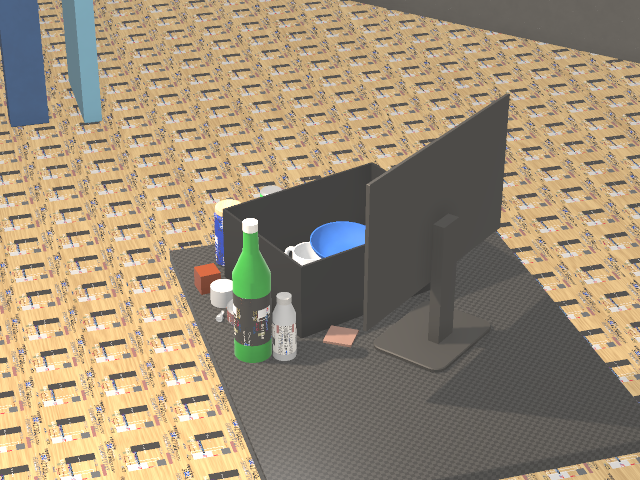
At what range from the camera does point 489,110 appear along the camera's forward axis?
2873mm

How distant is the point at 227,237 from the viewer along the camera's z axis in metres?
3.12

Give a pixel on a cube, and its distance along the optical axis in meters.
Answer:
[205,277], 3.102 meters

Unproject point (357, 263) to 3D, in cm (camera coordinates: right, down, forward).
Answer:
(7.7, 4.8, 297.6)

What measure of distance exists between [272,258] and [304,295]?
112 millimetres

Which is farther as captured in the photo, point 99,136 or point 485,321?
point 99,136

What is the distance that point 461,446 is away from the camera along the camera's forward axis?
2.66 m

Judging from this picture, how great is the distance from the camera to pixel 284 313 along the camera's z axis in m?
2.85

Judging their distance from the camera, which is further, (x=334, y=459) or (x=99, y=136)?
(x=99, y=136)

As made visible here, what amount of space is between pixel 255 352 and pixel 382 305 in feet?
0.98

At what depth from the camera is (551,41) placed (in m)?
6.44

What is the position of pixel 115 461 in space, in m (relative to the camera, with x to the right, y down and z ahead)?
(-0.544, 0.589, 3.846)

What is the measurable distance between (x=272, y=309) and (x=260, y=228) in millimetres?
223

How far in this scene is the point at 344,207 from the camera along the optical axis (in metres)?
3.30

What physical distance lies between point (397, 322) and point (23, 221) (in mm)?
2331

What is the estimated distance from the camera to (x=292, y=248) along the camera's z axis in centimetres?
313.6

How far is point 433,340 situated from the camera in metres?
2.94

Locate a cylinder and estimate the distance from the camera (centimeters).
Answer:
(221, 292), 305.1 centimeters

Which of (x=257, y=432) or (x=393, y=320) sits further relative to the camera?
(x=393, y=320)
